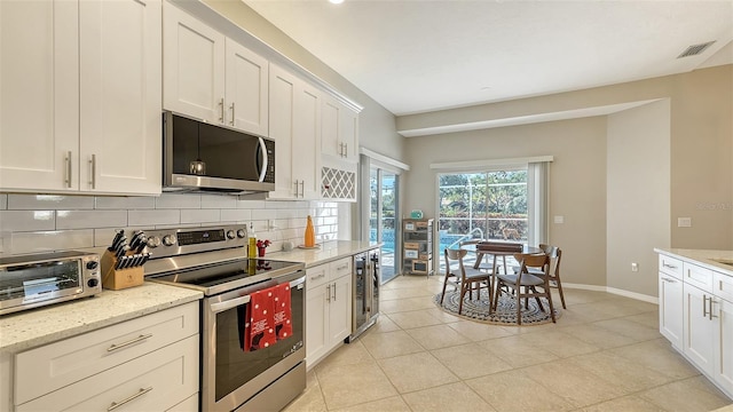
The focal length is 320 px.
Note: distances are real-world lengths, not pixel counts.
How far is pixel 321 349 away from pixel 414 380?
769 mm

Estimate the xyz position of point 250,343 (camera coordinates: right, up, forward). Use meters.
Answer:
(-0.66, -0.78, 1.80)

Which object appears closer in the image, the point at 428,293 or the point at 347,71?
the point at 347,71

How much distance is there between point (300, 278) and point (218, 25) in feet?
5.75

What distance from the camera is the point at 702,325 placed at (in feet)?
7.88

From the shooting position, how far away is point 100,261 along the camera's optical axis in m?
1.54

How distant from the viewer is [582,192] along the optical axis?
5.18 m

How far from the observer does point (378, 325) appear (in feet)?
11.7

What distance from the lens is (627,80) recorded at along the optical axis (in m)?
4.39

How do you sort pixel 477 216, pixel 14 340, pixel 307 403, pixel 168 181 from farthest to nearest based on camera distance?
pixel 477 216 > pixel 307 403 > pixel 168 181 > pixel 14 340

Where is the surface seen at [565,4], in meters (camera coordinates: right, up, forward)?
(1.69, 1.72, 2.71)

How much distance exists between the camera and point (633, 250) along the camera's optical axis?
468 centimetres

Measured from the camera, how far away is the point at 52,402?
1073 mm

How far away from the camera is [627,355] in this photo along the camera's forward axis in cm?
288

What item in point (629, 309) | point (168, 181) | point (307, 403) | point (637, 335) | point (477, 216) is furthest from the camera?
point (477, 216)

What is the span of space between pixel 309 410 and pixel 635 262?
16.6 ft

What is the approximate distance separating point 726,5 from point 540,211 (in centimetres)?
319

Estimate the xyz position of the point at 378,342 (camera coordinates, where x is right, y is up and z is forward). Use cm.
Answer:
(12, -135, 312)

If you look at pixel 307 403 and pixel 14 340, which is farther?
pixel 307 403

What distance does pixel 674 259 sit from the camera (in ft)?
9.24

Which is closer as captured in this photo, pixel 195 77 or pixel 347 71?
pixel 195 77

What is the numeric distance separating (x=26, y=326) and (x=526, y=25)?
3944 millimetres

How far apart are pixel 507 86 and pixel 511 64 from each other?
0.76 metres
